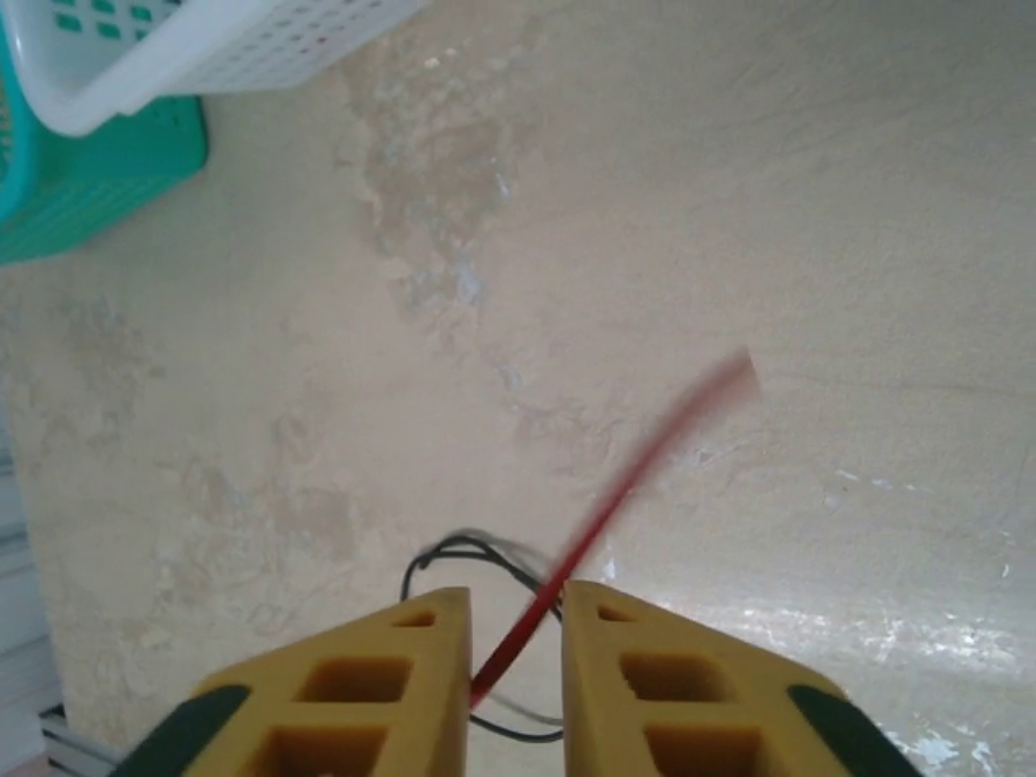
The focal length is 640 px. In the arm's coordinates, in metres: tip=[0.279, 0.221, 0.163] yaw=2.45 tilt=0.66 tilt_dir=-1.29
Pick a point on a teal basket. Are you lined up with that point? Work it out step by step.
Teal basket: at (67, 186)
Where the gripper would land if it went straight down: (758, 439)
Gap right in the image ≈ -0.284 m
Gap up in the image ≈ 0.101 m
Image right, in the arm's axes = (cos(yaw), sin(yaw)) = (cos(2.45), sin(2.45)) = (-0.770, 0.638)
Image up, in the arm's axes = (-sin(yaw), cos(yaw)) = (-0.638, -0.770)
Move = gap right * image right + gap up * image up = -0.284 * (-0.770, 0.638) + 0.101 * (-0.638, -0.770) = (0.154, -0.259) m
Goal = tip + move = (0.279, 0.221) + (0.154, -0.259) = (0.433, -0.038) m
Length of the move = sqrt(0.154^2 + (-0.259)^2) = 0.301 m
Lined up (within 0.02 m)? 0.301 >= 0.02, so no
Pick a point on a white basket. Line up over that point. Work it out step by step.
White basket: at (285, 41)
Where the gripper would land if it went straight down: (758, 439)
Gap right in the image ≈ -0.159 m
Gap up in the image ≈ 0.145 m
Image right, in the arm's axes = (cos(yaw), sin(yaw)) = (cos(2.45), sin(2.45)) = (-0.770, 0.638)
Image up, in the arm's axes = (-sin(yaw), cos(yaw)) = (-0.638, -0.770)
Move = gap right * image right + gap up * image up = -0.159 * (-0.770, 0.638) + 0.145 * (-0.638, -0.770) = (0.030, -0.213) m
Goal = tip + move = (0.279, 0.221) + (0.030, -0.213) = (0.309, 0.008) m
Length of the move = sqrt(0.030^2 + (-0.213)^2) = 0.215 m
Lined up to begin with (within 0.02 m)? 0.215 >= 0.02, so no
